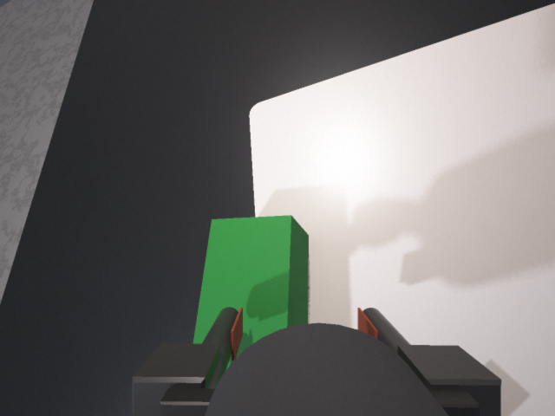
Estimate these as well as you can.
The depth of the spot at (198, 120) minus the depth of the block at (255, 276) comes out to 5.6 inches.
The distance separating the spot at (278, 312) and the block at (255, 276) is roughly 1.0 inches.
In the real scene, the spot at (486, 255) and the spot at (298, 133) are separated by 6.7 inches, point to point.
The nearer to the camera, of the spot at (139, 363) and the spot at (519, 321), is the spot at (519, 321).
Checking the spot at (278, 312) against the spot at (486, 255), the one with less depth is the spot at (278, 312).
The range from the camera to the spot at (506, 5) is 8.6 inches.
The straight-line distance between the spot at (139, 363) and the spot at (519, 321) is 10.8 inches.
From the viewpoint of this photo, the spot at (298, 133) is 9.5 inches away.
